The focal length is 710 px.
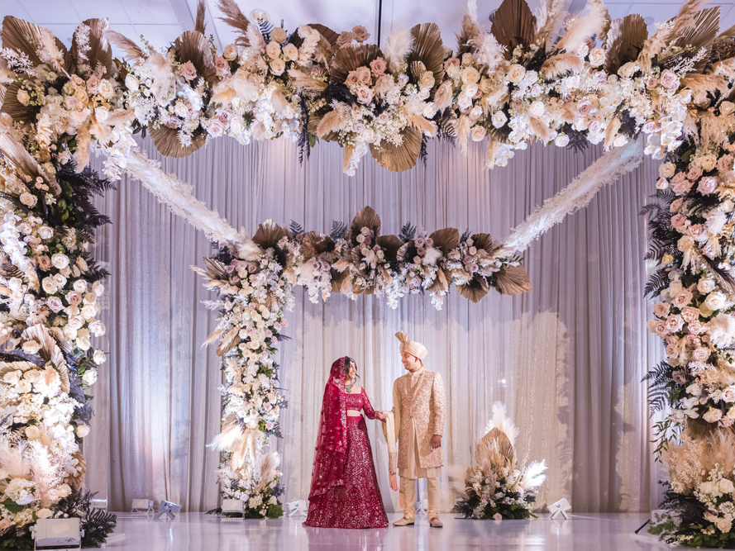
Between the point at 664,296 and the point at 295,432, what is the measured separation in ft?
16.0

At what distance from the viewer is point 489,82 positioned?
454 cm

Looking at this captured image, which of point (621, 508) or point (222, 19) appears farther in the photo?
point (621, 508)

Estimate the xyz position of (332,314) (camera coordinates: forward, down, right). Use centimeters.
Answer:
(883, 48, -43)

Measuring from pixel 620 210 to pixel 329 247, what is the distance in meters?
4.20

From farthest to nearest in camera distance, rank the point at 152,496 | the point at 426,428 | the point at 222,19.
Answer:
1. the point at 152,496
2. the point at 426,428
3. the point at 222,19

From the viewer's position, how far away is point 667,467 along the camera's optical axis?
4.90m

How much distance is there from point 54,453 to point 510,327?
5731mm

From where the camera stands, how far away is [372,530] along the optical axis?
6.34m

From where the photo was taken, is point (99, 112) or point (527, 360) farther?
point (527, 360)

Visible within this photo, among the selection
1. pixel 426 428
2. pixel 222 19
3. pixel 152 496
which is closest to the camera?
pixel 222 19

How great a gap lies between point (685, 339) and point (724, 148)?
132 cm

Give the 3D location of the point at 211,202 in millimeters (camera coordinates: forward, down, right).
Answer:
(9043, -928, -1993)

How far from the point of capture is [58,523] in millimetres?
4430

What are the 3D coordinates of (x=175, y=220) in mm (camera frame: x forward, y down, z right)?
(8972, -690, -2427)

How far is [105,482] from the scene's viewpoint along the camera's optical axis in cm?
799

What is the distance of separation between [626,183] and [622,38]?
15.6 feet

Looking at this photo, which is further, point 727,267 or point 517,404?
point 517,404

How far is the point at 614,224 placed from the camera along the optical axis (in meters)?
8.94

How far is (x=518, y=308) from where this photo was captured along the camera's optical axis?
8824 millimetres

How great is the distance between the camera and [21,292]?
451 cm

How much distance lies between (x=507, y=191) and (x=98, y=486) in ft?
19.5

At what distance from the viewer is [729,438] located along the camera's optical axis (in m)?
4.63
